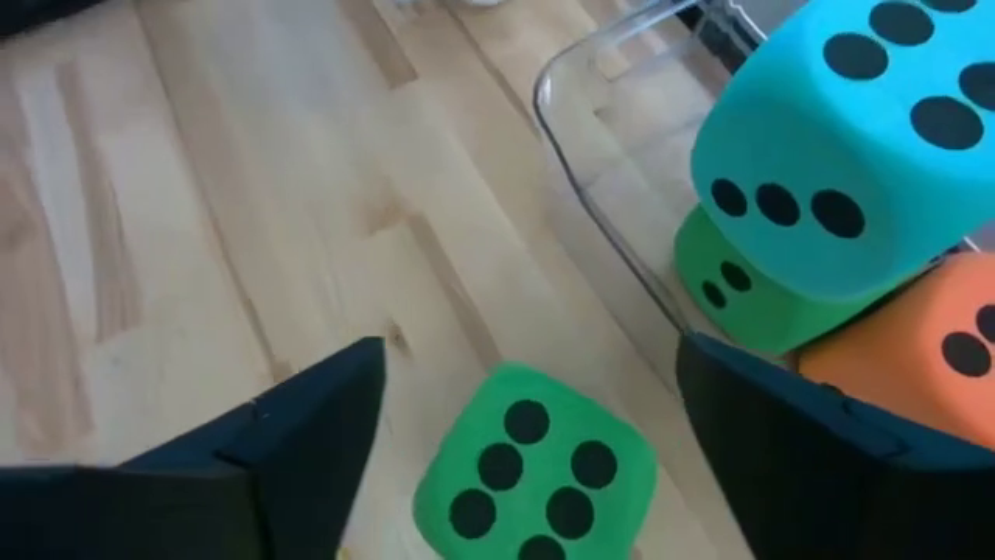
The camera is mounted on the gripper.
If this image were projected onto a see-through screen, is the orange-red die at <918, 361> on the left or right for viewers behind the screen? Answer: left
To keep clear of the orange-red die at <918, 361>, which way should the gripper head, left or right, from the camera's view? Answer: left
